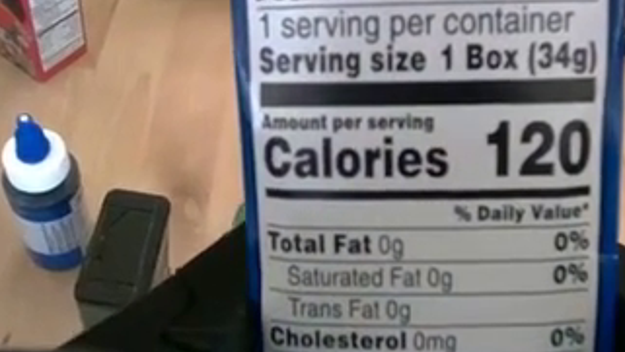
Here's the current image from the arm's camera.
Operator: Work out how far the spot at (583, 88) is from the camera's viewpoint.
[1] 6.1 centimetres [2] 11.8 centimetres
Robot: 1
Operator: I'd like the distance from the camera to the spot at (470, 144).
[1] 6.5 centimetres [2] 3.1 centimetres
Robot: 1
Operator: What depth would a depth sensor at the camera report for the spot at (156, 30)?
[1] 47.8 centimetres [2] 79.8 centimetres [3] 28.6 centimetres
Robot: 1
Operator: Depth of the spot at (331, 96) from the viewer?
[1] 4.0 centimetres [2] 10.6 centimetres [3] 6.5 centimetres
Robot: 3
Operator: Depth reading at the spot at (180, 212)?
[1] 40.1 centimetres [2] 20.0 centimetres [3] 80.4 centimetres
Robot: 1
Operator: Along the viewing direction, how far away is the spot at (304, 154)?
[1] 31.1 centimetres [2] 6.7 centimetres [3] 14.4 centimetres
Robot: 2
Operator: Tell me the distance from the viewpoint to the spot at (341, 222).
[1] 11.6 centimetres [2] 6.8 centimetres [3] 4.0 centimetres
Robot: 2
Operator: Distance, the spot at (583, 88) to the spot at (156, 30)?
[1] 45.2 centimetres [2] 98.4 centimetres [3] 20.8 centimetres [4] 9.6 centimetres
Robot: 1
